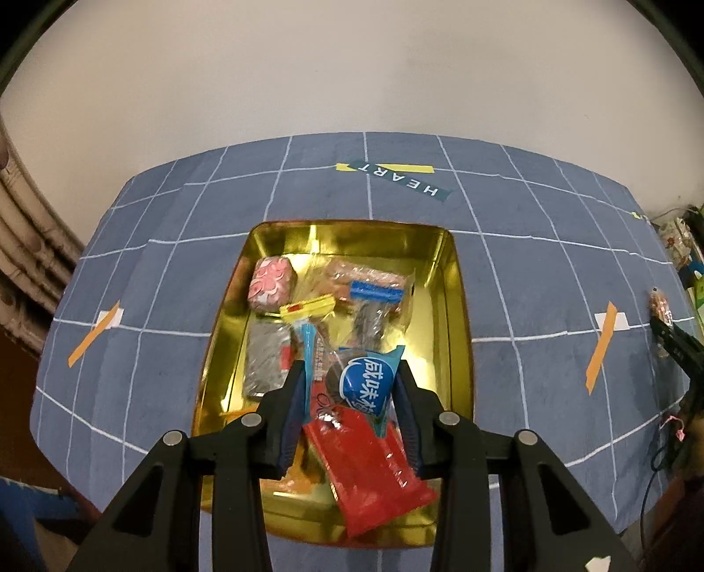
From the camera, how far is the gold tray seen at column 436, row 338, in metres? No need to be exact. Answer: approx. 0.22 m
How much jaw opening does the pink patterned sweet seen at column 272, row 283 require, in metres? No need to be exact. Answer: approx. 0.04 m
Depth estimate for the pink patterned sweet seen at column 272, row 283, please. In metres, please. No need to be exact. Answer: approx. 0.22 m
